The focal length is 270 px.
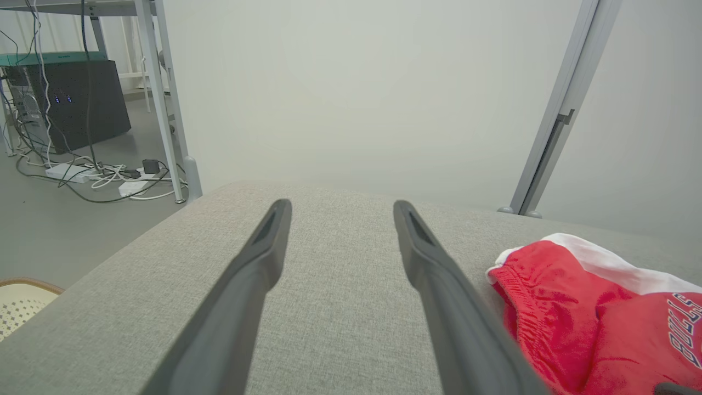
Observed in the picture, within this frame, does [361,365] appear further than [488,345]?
Yes

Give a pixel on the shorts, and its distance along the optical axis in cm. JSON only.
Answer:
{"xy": [592, 307], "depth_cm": 19.1}

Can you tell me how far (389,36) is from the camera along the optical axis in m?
0.613

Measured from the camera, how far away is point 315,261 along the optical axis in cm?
29.8

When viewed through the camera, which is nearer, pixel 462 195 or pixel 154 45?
pixel 462 195

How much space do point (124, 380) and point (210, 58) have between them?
776mm

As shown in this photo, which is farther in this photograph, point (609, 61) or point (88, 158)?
point (88, 158)

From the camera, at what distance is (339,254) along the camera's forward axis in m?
0.308

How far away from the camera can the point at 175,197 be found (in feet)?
3.981

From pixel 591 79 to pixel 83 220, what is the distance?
1.676 metres

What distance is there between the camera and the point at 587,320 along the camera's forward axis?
0.181 meters

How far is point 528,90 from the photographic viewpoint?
59.5 cm

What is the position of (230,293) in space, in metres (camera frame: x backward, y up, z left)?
(-0.066, -0.026, 0.029)

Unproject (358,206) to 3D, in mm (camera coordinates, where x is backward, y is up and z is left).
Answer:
(-423, -27, -14)

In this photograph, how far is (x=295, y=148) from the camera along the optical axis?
797mm

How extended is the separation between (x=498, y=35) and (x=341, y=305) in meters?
0.626

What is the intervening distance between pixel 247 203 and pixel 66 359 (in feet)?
0.840

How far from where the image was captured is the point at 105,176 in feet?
4.115
